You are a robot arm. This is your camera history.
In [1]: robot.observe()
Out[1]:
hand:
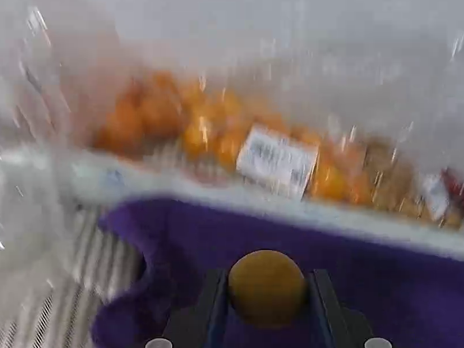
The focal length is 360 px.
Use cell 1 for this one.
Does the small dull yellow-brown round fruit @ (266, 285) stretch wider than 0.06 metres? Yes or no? No.
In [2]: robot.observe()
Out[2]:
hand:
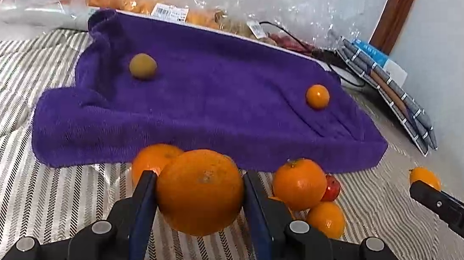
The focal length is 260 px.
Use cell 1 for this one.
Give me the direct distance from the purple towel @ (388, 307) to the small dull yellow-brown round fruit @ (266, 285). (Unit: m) 0.158 metres.
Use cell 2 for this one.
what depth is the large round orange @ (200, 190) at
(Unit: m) 0.104 metres.
